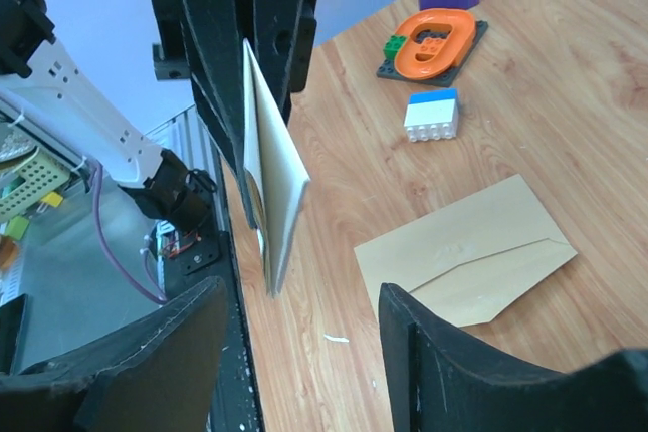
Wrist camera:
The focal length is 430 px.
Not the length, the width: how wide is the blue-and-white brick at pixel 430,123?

That'd be about 6.8cm.

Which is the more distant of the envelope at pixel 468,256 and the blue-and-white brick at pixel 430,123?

I think the blue-and-white brick.

